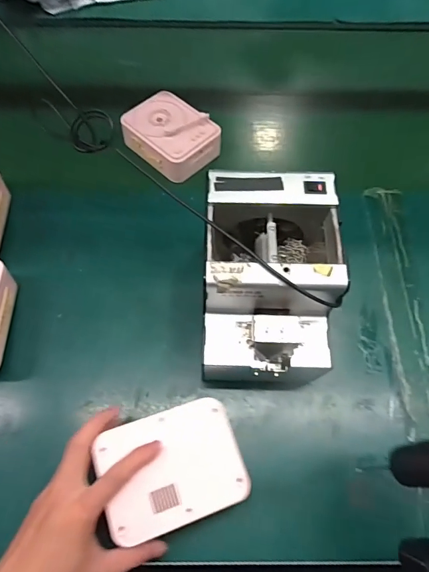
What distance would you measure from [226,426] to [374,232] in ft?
1.07

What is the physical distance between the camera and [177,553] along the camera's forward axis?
1.169 ft

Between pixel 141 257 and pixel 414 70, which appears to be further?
pixel 414 70

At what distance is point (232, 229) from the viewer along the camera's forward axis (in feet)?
1.38

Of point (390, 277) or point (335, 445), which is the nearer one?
point (335, 445)

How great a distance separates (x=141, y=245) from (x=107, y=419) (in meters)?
0.21

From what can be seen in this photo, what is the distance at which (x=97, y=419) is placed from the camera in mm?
362

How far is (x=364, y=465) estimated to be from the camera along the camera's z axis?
40.9 centimetres

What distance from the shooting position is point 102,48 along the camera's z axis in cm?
79.0

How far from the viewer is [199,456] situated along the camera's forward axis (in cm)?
36.5

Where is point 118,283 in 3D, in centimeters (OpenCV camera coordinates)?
(-12.0, -0.4, 48.6)

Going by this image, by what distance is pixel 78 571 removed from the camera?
0.31m

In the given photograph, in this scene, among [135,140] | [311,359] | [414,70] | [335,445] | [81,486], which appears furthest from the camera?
[414,70]

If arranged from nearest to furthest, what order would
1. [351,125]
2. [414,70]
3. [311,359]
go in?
1. [311,359]
2. [414,70]
3. [351,125]

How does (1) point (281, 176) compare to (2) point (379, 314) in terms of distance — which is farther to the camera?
(2) point (379, 314)

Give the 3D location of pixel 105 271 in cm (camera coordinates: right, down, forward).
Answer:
(-13.6, -1.8, 48.4)

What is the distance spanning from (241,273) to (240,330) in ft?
0.24

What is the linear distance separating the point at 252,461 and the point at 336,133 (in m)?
0.76

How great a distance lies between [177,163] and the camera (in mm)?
544

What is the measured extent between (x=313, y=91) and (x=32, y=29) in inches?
22.52

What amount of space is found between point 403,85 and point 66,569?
938mm

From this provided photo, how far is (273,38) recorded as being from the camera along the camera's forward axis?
32.65 inches

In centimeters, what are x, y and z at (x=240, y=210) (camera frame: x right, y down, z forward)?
(2.8, -8.1, 42.3)
